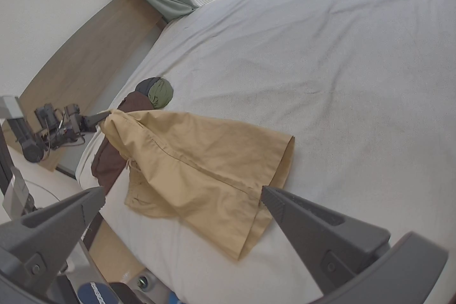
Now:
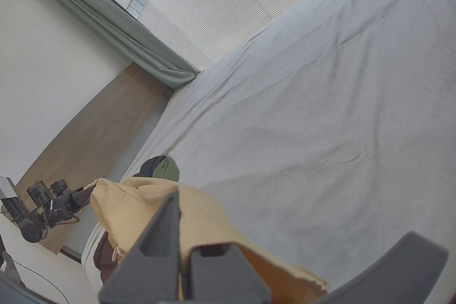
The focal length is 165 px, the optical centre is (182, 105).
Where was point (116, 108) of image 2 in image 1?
[111, 32]
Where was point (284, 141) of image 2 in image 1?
[266, 72]
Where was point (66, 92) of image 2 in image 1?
[60, 13]
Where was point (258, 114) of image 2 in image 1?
[249, 50]
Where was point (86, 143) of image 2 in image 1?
[81, 64]
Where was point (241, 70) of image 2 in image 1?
[240, 11]
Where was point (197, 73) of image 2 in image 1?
[195, 8]
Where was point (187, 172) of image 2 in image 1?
[181, 91]
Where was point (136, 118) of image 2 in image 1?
[129, 43]
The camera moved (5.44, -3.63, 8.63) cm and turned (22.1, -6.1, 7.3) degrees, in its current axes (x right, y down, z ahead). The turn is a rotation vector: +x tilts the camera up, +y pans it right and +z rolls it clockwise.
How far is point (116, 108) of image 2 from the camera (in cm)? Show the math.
In image 1: (111, 32)
Lens distortion: too large to triangulate
Depth ≈ 116.9 cm
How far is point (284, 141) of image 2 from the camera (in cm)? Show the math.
In image 1: (266, 72)
Lens distortion: too large to triangulate
Depth ≈ 29.8 cm
